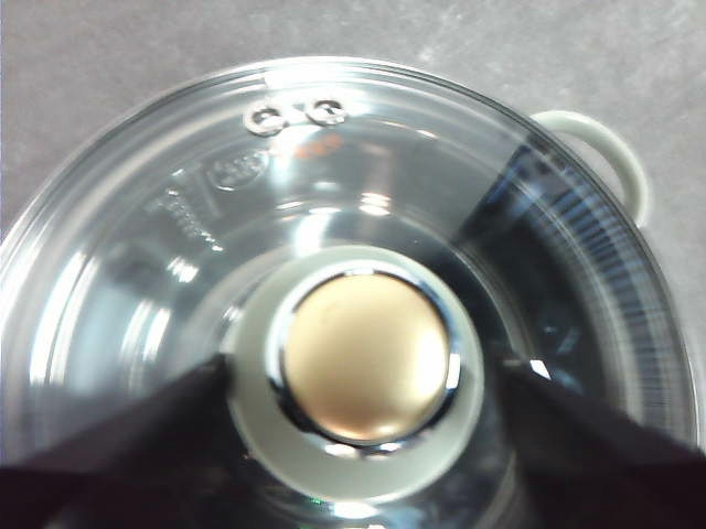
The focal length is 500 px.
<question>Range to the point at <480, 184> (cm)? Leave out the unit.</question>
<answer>21.2</answer>
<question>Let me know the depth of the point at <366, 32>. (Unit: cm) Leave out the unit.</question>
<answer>37.1</answer>
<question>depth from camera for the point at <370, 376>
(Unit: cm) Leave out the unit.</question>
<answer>11.3</answer>
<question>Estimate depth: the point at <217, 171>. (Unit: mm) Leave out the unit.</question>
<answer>196</answer>
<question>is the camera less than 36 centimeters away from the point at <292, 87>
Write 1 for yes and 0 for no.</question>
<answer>1</answer>
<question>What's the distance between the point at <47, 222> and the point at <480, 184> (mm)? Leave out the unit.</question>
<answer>161</answer>
